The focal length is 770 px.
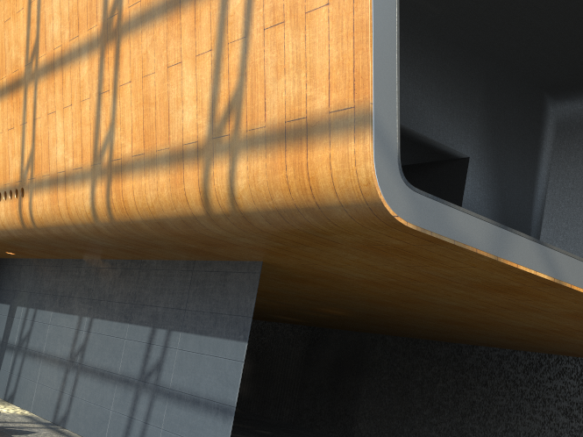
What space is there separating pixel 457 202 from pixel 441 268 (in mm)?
8291

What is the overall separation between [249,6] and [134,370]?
6.47 meters

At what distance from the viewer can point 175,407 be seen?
10.5m

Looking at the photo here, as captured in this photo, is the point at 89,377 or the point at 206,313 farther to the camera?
the point at 89,377

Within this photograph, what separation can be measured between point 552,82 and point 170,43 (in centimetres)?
1126

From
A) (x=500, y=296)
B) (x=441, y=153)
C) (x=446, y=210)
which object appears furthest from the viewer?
(x=441, y=153)

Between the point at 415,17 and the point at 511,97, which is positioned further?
the point at 511,97

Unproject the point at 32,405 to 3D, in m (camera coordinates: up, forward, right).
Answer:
(-3.58, 14.31, -4.95)

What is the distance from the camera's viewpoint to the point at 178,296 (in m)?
11.2

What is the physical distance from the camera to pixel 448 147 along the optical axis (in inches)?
619

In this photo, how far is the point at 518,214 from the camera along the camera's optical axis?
17.0m

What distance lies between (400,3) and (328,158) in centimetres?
877

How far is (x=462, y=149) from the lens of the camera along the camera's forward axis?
15910 millimetres

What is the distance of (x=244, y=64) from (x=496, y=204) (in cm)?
1046

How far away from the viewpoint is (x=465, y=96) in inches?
630

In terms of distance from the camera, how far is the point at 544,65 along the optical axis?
16323 mm

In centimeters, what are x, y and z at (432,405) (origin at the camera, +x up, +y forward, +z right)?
(-495, 2037, 373)

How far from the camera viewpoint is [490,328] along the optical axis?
43.2 ft

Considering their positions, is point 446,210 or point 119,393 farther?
point 119,393

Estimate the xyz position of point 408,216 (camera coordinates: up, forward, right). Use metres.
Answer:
(0.01, 6.24, 0.92)

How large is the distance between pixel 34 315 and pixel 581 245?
11489 millimetres

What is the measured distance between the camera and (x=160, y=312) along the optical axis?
1148cm

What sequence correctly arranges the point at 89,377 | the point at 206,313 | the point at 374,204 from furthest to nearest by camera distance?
the point at 89,377 > the point at 206,313 > the point at 374,204
